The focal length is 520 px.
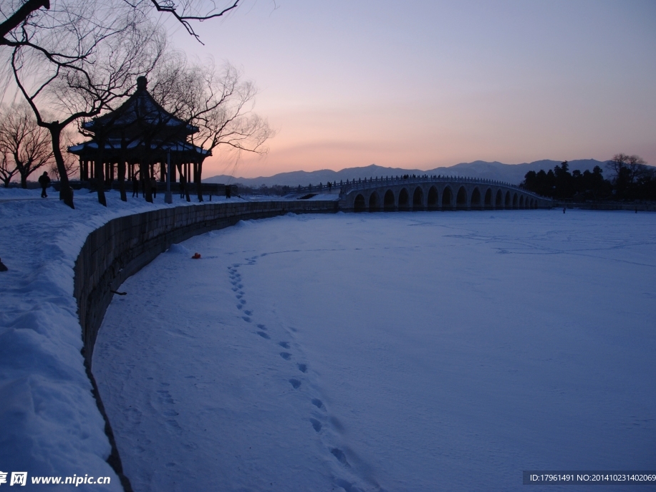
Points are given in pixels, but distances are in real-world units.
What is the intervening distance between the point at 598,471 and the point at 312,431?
7.49 feet

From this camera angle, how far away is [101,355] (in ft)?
19.2

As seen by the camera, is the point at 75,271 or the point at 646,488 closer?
the point at 646,488

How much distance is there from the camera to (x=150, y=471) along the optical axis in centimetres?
364

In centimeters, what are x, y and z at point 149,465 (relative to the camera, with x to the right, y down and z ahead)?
(-127, 156, 372)

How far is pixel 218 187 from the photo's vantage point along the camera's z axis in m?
39.6

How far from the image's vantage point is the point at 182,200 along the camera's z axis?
1041 inches

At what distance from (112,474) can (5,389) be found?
2.61 feet

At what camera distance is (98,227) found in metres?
8.02

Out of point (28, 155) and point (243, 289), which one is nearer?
point (243, 289)

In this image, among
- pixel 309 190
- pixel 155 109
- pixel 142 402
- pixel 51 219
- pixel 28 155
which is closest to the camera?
pixel 142 402

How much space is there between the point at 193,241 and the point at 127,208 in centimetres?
295

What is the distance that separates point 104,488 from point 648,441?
4.50 metres

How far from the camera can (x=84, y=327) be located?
503 centimetres

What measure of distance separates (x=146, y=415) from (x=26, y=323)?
139cm

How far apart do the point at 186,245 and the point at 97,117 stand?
5.72m

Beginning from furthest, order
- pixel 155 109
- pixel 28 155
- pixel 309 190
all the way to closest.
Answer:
pixel 309 190 > pixel 28 155 > pixel 155 109

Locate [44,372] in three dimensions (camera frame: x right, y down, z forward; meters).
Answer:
(-1.66, 0.74, 3.07)

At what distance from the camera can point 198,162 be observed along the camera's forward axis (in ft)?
108

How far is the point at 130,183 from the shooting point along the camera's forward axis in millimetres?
36602

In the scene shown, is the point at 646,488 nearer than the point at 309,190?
Yes

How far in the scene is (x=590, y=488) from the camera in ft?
12.9

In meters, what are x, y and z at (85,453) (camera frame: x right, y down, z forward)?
(-1.13, 0.97, 2.44)
